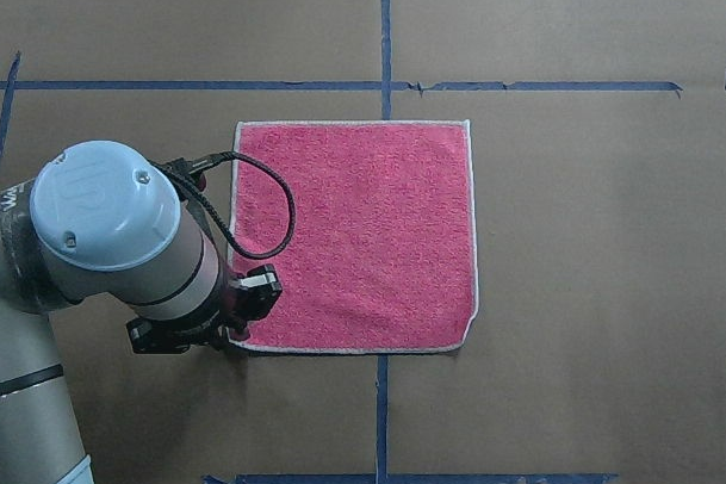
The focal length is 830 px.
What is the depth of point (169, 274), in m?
0.54
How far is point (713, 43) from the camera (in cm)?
92.4
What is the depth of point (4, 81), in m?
0.89
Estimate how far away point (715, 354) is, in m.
0.80
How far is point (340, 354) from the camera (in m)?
0.80
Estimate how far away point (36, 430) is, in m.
0.50
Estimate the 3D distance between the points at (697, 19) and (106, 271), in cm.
70.5
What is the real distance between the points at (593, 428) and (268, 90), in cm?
47.5
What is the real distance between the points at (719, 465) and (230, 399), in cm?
45.5
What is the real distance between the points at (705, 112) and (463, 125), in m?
0.26
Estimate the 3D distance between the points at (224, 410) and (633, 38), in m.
0.58
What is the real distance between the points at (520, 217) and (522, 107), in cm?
12.3
